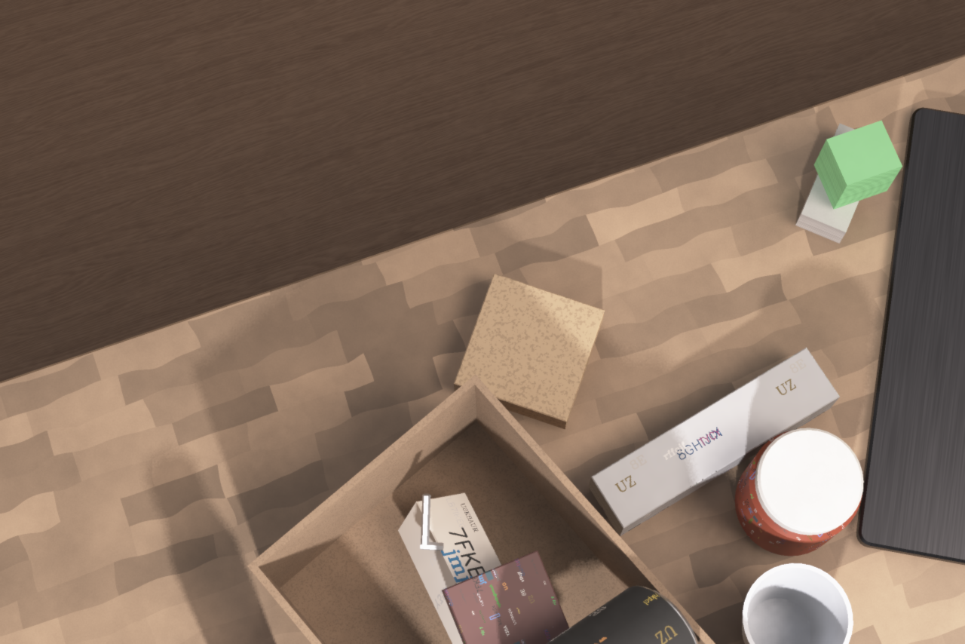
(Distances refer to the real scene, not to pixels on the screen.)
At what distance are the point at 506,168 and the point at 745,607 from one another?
1242 mm

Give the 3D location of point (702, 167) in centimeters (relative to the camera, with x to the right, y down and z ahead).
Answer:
(17.2, -12.1, 133.7)

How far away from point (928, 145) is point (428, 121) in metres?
1.11

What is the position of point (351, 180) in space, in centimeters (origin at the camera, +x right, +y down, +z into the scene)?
(-17.8, -19.2, 232.3)

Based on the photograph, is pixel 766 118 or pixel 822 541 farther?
pixel 766 118

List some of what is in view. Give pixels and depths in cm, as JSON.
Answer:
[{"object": "jar", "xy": [799, 492], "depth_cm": 116.6}, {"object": "box", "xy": [531, 349], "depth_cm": 127.0}]

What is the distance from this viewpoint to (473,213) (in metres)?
2.31

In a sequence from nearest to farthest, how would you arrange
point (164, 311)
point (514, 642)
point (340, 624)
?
1. point (514, 642)
2. point (340, 624)
3. point (164, 311)

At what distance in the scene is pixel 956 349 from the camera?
4.210 ft

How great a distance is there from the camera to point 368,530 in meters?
1.26

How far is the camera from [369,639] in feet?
4.06

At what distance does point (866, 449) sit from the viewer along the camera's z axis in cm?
127.6

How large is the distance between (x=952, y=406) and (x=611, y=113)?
114.3cm

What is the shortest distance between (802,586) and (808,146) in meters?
0.35

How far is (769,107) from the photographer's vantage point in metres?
2.35

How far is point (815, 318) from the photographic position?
4.276 ft

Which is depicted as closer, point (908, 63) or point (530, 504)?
point (530, 504)

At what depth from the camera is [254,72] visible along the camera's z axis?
2.37 metres
